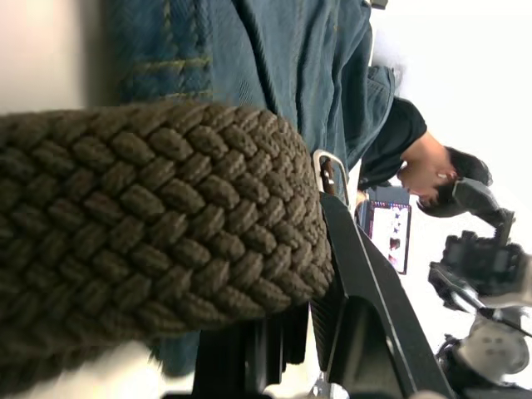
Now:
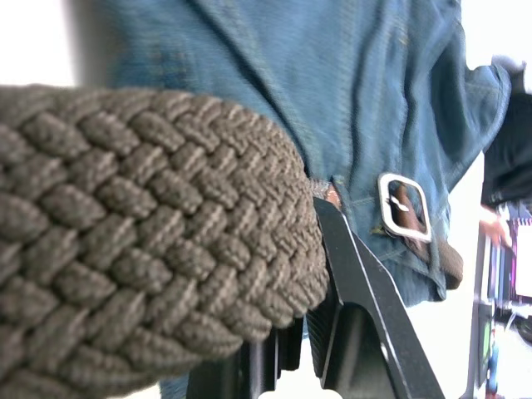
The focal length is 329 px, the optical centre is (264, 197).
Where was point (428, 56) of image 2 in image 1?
[350, 46]
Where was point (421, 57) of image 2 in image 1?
[344, 46]
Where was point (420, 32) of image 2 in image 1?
[346, 22]
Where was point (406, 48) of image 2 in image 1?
[335, 35]
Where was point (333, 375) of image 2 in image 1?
on the gripper
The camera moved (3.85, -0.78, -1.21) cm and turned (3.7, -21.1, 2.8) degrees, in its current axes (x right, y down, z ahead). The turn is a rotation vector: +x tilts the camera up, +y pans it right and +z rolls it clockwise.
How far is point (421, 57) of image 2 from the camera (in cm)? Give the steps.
Same point in image 1: (344, 46)
Lens distortion: small
Corrected for the turn = (344, 46) rotated by (-3.7, 21.1, -2.8) degrees = (478, 40)
Parallax in x = 478 − 421 = 57 px
Pixels from centre = 478 − 264 = 214 px
Depth = (focal length × move right − pixels from centre × move ahead) ÷ parallax = (329 × 3.85 − 214 × (-1.21)) ÷ 57 = (1266.65 − (-258.94)) ÷ 57 = 1525.59 ÷ 57 = 26.8 cm
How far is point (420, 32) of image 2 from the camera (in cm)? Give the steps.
Same point in image 1: (346, 22)
Lens distortion: small
Corrected for the turn = (346, 22) rotated by (-3.7, 21.1, -2.8) degrees = (479, 13)
Parallax in x = 479 − 420 = 59 px
Pixels from centre = 479 − 264 = 215 px
Depth = (focal length × move right − pixels from centre × move ahead) ÷ parallax = (329 × 3.85 − 215 × (-1.21)) ÷ 59 = (1266.65 − (-260.15)) ÷ 59 = 1526.8 ÷ 59 = 25.9 cm
